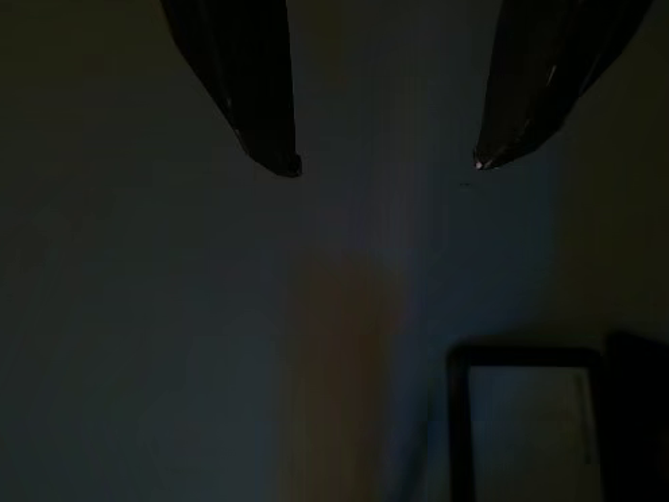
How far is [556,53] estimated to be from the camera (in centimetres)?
7.5

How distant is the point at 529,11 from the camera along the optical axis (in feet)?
0.27

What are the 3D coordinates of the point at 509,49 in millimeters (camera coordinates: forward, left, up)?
(92, -30, 35)

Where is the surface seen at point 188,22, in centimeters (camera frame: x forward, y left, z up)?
(6.9, 1.9, 3.0)

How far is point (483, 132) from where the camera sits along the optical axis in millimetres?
108

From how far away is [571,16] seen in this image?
2.74 inches

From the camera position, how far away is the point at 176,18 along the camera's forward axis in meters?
0.07

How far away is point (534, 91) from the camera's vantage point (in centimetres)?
8.3

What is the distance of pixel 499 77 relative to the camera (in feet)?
0.32

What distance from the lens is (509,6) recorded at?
0.301 feet

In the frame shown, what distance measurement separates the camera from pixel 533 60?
3.22 inches

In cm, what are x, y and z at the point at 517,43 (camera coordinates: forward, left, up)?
(8.8, -3.0, 3.4)
